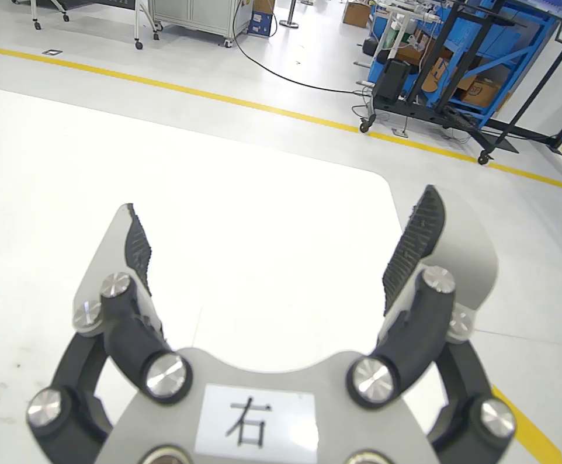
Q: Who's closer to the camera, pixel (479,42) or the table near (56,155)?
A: the table near (56,155)
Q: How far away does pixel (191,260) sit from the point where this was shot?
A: 33.1 cm
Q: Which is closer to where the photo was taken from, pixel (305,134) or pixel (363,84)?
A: pixel (305,134)
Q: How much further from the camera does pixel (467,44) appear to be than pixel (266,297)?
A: 176.6 cm
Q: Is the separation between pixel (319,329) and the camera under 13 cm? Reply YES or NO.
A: NO
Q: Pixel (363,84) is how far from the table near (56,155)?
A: 292.8 cm
